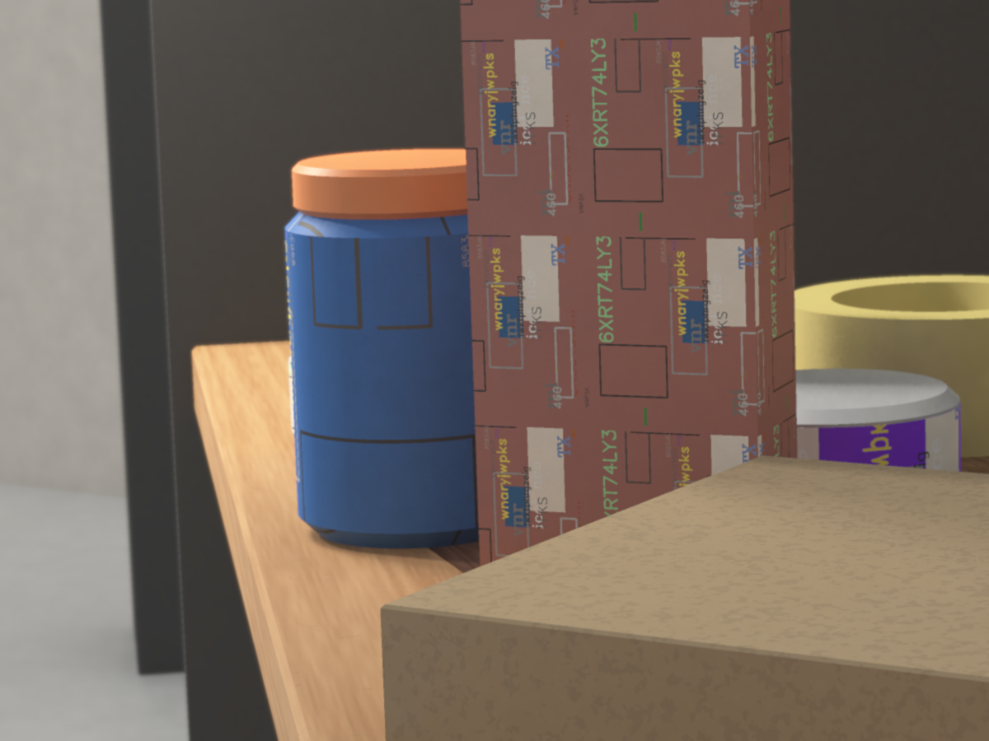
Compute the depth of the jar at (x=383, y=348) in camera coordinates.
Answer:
~89.1 cm
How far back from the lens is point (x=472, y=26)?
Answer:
~81.3 cm
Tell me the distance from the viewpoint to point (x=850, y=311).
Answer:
~103.5 cm
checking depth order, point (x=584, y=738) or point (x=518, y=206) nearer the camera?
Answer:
point (x=584, y=738)
